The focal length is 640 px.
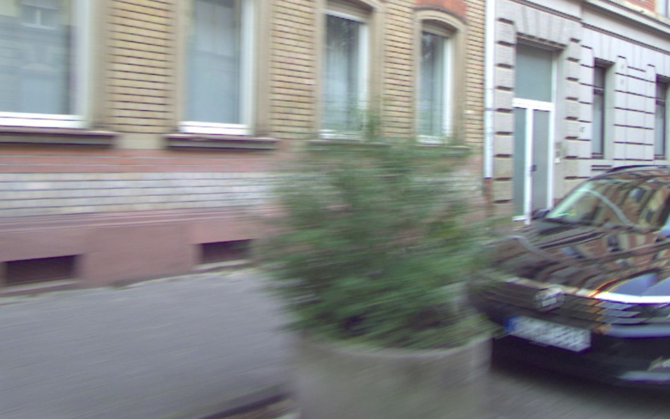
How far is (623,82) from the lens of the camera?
14.6 m

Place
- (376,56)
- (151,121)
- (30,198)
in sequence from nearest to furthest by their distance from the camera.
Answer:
1. (30,198)
2. (151,121)
3. (376,56)

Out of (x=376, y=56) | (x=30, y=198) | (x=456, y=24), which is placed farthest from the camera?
(x=456, y=24)

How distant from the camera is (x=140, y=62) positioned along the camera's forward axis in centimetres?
635

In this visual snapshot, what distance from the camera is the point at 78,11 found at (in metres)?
6.01

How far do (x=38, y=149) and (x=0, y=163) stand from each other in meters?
0.37

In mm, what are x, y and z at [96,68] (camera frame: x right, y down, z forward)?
(-2339, -1317, 6007)

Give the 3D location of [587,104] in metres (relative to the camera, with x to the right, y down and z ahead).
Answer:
(5.13, -2.07, 13.44)

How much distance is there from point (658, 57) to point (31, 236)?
1532 centimetres

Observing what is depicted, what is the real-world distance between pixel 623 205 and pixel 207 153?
4271 millimetres

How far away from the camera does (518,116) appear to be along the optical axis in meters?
11.9

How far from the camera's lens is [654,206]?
273 inches

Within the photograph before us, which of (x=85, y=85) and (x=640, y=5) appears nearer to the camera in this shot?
(x=85, y=85)

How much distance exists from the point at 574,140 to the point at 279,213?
11.4m

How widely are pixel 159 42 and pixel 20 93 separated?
1470mm

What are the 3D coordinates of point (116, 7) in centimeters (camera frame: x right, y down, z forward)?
(-217, -193, 608)

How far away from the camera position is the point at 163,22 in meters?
6.47

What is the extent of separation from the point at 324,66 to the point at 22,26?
4.20 meters

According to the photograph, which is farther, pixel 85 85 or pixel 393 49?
pixel 393 49

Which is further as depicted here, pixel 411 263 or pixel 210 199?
pixel 411 263

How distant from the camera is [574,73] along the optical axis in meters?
13.2

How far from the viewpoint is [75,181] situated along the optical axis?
5.97 m

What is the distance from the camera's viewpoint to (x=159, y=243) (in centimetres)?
651
